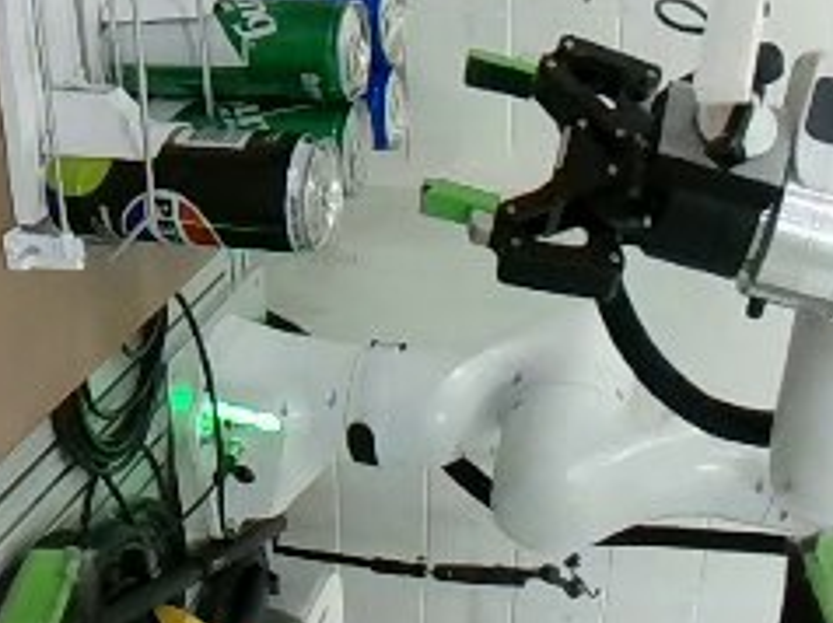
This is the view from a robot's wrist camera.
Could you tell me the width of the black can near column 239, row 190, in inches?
Just about 2.0in.
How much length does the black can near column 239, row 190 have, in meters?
Around 0.137m, longest side.
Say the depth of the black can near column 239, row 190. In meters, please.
Maybe 0.563m.
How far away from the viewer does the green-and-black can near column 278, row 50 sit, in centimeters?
62.3cm from the camera.
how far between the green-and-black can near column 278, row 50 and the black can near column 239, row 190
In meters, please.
That's roughly 0.092m.
